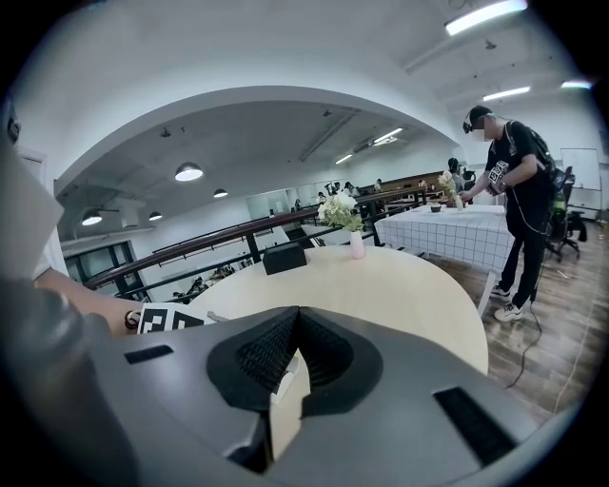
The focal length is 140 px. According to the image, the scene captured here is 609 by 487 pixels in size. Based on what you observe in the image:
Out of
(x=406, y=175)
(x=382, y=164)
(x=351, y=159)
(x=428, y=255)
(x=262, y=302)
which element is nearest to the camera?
(x=262, y=302)

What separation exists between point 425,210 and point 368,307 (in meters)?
1.427

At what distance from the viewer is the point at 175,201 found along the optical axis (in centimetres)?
429.7

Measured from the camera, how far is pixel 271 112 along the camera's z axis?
8.739 feet

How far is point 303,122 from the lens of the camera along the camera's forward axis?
3279mm

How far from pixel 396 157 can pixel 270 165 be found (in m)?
4.706

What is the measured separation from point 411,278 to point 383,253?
22.7 centimetres

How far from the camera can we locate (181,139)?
2411 millimetres

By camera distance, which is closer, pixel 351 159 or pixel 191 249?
pixel 191 249

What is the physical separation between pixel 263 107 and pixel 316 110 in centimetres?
131.4

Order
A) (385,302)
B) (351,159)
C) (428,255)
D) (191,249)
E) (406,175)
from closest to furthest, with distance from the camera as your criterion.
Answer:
(385,302) → (191,249) → (428,255) → (406,175) → (351,159)

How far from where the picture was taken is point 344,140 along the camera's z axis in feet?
14.652

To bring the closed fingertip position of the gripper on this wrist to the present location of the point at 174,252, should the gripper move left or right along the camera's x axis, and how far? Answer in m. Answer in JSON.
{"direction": "left", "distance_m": 0.905}

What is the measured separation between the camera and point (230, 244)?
15.798 ft

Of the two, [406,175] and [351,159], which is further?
[351,159]

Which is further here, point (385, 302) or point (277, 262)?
point (277, 262)

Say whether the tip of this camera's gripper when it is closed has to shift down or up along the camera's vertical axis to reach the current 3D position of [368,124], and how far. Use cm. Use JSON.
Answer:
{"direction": "up", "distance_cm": 350.0}

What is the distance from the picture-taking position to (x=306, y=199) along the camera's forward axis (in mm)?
5751

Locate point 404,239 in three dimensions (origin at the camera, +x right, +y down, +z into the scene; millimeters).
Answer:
(829, 5, 1011)

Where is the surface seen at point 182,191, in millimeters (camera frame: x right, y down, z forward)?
(-4453, -1755, 4326)

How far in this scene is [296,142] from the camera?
14.304 ft

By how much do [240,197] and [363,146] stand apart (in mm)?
4960

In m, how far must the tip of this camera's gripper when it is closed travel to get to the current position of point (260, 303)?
0.404

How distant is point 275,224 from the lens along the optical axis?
42.22 inches

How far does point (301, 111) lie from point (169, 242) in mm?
6314

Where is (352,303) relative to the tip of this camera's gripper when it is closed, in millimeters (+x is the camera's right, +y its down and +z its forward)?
(147, 126, 255)

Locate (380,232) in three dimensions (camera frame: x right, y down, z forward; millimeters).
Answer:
(731, -56, 1240)
